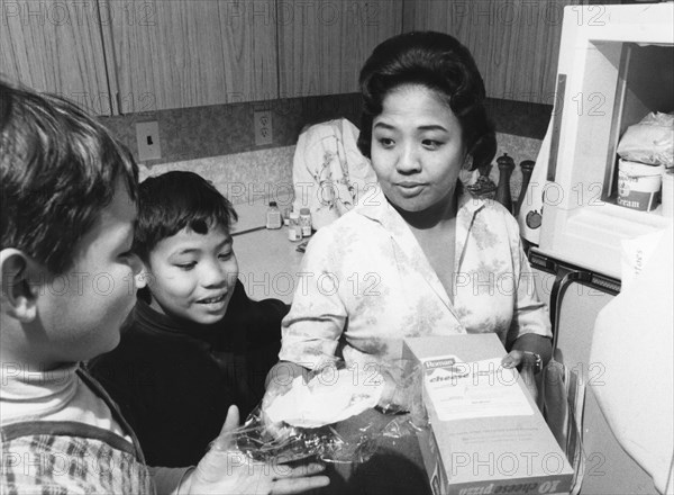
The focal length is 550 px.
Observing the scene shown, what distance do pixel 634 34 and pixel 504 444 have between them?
0.79 meters

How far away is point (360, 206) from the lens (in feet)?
3.47

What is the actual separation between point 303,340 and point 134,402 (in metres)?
0.31

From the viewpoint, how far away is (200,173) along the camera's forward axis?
1952 mm

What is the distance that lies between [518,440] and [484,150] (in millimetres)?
599

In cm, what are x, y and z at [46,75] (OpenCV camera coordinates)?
(-66, -39, 124)

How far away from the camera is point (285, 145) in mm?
2148

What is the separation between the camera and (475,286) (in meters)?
1.04

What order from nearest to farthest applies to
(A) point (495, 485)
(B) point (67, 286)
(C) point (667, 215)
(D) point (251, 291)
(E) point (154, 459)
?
(B) point (67, 286) < (A) point (495, 485) < (E) point (154, 459) < (C) point (667, 215) < (D) point (251, 291)

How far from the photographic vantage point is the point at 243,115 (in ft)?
6.54

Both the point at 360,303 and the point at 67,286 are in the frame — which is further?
the point at 360,303

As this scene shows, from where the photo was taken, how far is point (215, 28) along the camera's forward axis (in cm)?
149

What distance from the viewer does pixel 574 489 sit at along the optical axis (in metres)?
0.78

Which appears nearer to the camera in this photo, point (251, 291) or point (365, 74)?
point (365, 74)

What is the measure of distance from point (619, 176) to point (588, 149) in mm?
92

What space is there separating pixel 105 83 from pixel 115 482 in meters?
1.09

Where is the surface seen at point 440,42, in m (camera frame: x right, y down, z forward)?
(0.19, -0.37, 0.98)

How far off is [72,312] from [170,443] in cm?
53

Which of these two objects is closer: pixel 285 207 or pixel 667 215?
pixel 667 215

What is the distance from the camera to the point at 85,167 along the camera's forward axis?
47 cm

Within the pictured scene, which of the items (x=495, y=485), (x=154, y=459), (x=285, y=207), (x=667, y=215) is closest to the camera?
(x=495, y=485)

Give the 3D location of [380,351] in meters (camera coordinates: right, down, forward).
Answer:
(0.08, 0.19, 1.00)

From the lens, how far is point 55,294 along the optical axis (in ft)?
1.55
